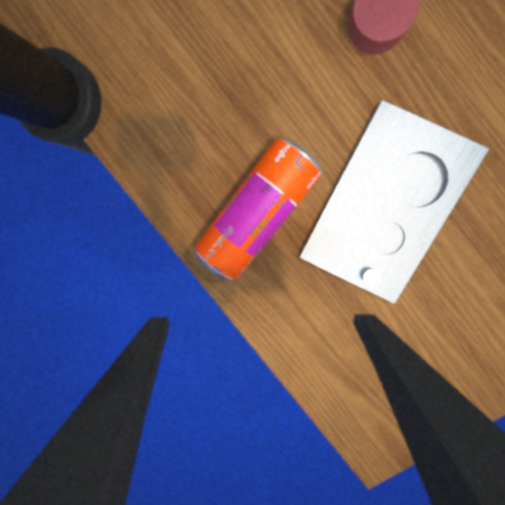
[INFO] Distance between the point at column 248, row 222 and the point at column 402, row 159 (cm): 16.3 centimeters
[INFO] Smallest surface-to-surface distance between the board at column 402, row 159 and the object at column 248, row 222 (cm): 2.2 centimeters
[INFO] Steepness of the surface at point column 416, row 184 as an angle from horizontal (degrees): 0 deg
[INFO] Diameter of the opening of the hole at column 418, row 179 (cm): 5.2 centimeters
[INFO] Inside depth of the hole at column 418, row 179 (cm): 0.8 centimeters
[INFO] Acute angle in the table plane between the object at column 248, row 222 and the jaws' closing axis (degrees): 51 deg
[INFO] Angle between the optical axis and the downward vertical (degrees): 9 deg
